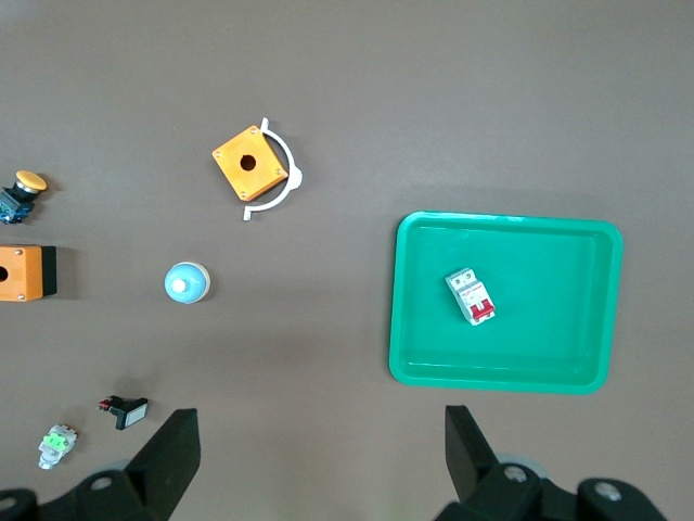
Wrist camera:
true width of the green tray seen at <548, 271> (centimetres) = 32.7
